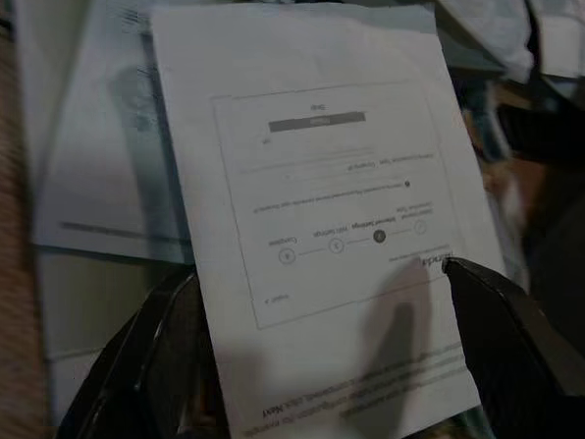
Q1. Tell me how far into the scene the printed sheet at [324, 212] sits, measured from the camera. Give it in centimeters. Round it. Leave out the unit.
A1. 11

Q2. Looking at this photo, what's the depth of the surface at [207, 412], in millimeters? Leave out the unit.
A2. 97

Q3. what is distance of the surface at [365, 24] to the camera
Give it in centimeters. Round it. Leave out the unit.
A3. 13

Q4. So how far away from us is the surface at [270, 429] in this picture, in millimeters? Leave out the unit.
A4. 98

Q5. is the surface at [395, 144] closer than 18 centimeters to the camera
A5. Yes

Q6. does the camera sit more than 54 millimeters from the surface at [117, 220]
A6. Yes

